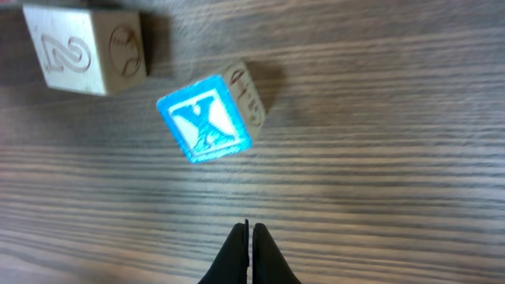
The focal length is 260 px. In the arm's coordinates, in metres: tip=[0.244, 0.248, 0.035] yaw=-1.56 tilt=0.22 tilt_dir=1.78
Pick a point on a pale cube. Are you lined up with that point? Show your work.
Pale cube: pixel (87, 39)
Going straight down, the gripper lands at: (269, 168)
Error right in the image ≈ -0.063 m
Error up in the image ≈ 0.066 m
Image right, in the arm's axes = (cos(yaw), sin(yaw)) = (cos(-1.56), sin(-1.56)) = (0.011, -1.000)
Image up, in the arm's axes = (-sin(yaw), cos(yaw)) = (1.000, 0.011)
Move = error right × image right + error up × image up = -0.063 × (0.011, -1.000) + 0.066 × (1.000, 0.011) = (0.065, 0.064) m
Goal = tip + move = (0.244, 0.248) + (0.065, 0.064) = (0.309, 0.312) m
Distance to move = √(0.065² + 0.064²) = 0.091 m
Lined up (within 0.02 m)? 0.091 ≥ 0.02, so no
